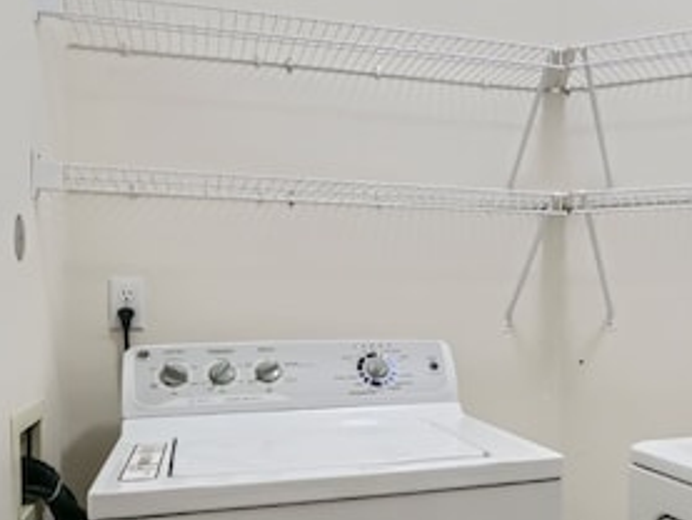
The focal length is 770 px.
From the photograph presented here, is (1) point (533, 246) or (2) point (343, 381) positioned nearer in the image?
(2) point (343, 381)

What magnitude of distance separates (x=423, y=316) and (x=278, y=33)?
2.82 feet

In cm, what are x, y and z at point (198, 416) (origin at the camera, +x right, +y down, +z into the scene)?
(-32, 36, 184)

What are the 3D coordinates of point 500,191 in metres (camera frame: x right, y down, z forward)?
(0.46, -0.20, 2.24)

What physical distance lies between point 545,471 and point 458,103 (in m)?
1.29

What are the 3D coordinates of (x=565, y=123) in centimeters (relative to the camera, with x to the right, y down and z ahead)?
(67, -41, 232)

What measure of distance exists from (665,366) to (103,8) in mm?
1734

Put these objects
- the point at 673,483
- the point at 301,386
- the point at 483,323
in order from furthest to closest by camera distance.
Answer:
the point at 483,323 > the point at 301,386 > the point at 673,483

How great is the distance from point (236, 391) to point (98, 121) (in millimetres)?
788

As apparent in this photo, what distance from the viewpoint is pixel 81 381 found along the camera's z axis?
2069mm

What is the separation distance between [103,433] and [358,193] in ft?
2.97

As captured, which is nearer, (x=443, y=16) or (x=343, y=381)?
(x=343, y=381)

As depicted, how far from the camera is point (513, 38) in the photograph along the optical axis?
7.68ft

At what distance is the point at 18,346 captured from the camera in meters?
1.57

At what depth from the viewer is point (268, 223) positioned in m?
2.19

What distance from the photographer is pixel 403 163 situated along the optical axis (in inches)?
89.5

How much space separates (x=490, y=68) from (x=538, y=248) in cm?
55

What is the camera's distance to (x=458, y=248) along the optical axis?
7.45ft

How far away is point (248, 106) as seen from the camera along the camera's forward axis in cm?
222

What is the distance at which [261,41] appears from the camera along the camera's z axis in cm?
218

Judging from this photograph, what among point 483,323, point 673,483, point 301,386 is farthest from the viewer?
point 483,323

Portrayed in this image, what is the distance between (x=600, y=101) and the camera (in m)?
2.25
